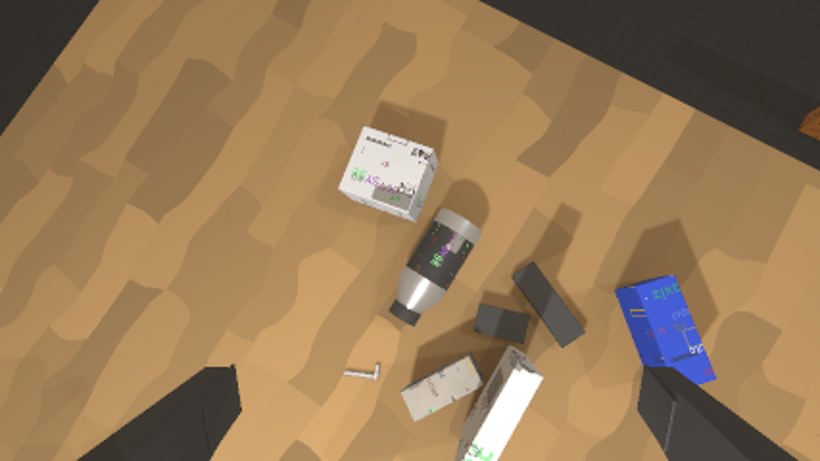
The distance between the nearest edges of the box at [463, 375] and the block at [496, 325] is 2.0 cm.
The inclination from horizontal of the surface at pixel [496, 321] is 0 deg.
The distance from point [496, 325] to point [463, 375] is 6.1 cm.
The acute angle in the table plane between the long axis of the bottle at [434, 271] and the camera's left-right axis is 57 deg.
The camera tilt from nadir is 15 deg.
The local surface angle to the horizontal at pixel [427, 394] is 1 deg.
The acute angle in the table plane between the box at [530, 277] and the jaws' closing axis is 55 deg.
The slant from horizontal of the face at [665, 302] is 0 deg.
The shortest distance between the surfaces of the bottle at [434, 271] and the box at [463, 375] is 4.7 cm.
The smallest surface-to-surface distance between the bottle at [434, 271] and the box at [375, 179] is 2.1 cm.
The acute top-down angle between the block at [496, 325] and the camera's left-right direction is 15 deg.
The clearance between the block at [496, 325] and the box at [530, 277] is 0.8 cm.
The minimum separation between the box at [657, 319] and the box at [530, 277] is 4.3 cm.
